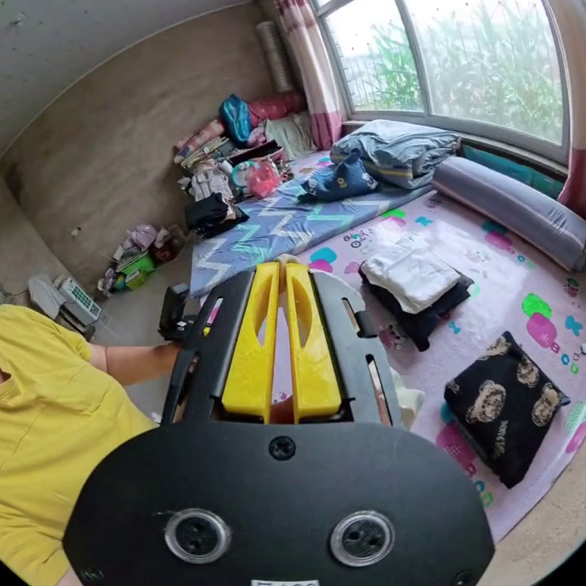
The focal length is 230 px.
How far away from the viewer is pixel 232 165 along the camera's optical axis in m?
2.002

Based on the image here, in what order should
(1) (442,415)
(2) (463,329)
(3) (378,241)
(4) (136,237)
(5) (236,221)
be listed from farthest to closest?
1. (4) (136,237)
2. (5) (236,221)
3. (3) (378,241)
4. (2) (463,329)
5. (1) (442,415)

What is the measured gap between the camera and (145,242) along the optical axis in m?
2.836

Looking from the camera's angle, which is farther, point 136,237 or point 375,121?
point 136,237

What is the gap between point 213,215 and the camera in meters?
1.461

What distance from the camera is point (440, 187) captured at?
3.852 ft

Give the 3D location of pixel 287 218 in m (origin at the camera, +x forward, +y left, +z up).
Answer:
(1.480, 0.035, 0.488)

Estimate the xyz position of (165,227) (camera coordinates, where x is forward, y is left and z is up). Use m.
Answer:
(3.065, 1.912, 0.956)

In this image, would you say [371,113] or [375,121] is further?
[371,113]

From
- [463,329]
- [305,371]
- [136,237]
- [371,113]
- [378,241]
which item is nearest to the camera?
[305,371]

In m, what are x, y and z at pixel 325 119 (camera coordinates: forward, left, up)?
(2.149, -0.400, 1.937)

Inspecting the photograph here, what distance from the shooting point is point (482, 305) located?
74.4 centimetres

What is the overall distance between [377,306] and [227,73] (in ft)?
11.253

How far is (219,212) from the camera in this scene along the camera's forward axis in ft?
4.859

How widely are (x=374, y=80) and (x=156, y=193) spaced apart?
10.270ft

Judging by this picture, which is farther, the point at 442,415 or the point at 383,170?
the point at 383,170

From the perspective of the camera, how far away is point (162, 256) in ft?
10.029

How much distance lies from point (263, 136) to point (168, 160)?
4.535 feet

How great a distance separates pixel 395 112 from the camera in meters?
1.719

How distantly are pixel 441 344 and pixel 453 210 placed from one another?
0.875 m

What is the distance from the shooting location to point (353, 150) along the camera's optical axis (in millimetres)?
1263

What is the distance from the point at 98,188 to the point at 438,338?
395.0 centimetres

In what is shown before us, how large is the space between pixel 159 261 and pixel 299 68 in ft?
10.564
